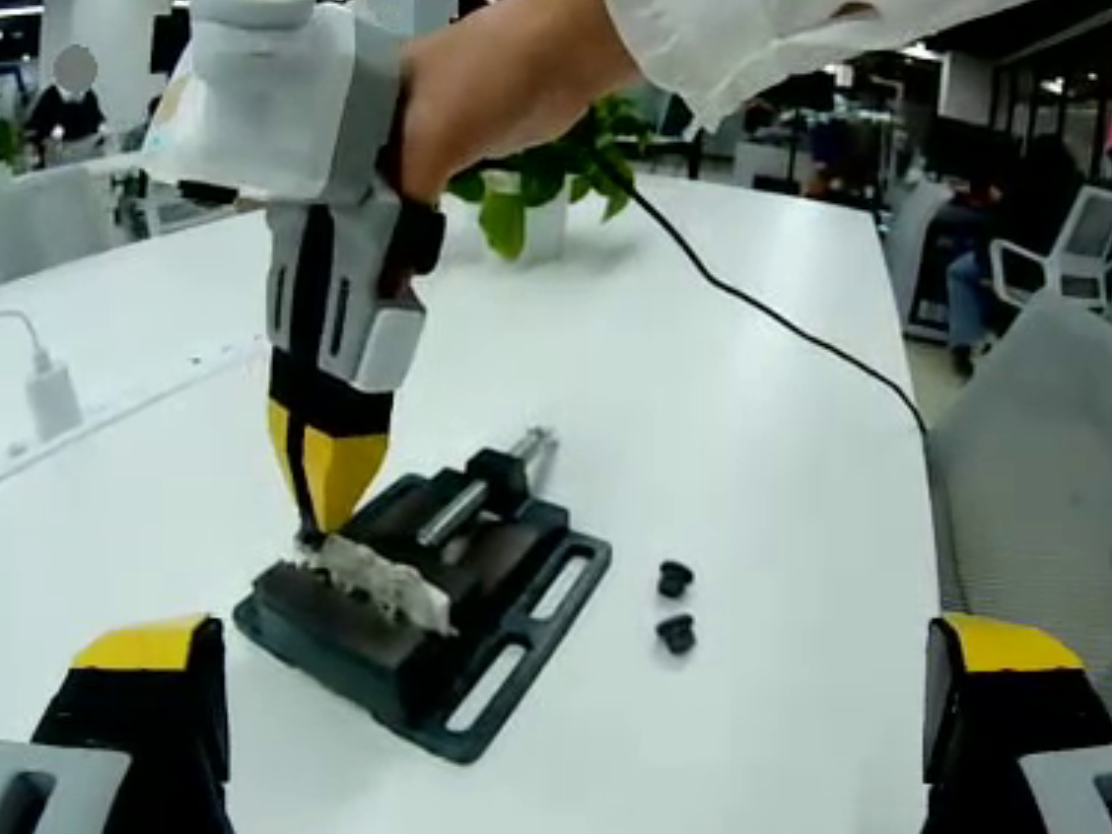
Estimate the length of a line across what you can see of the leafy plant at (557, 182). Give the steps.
True span ≈ 22.3 cm
Endpoints: (479, 225), (625, 147)
Span in the image = √((625 − 479)² + (225 − 147)²) = 166 px
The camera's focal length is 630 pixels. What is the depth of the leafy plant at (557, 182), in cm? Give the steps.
Depth = focal length × true span ÷ span in the image = 630 × 22.3 ÷ 166 = 84.6 cm
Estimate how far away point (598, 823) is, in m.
0.181
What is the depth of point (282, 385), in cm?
23.1
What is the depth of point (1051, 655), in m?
0.069
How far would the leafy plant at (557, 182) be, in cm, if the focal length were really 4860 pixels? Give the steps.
Depth = focal length × true span ÷ span in the image = 4860 × 22.3 ÷ 166 = 652.9 cm
